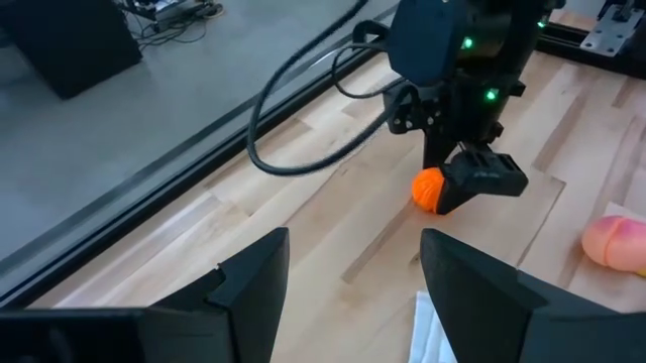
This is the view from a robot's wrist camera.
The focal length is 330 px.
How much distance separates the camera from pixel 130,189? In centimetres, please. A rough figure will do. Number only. 172
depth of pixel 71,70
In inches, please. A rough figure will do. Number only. 85
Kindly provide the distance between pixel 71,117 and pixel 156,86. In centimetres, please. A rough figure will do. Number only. 58
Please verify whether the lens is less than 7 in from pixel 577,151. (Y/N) N.
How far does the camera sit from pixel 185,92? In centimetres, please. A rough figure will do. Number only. 224
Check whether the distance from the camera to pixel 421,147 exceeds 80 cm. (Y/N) N.
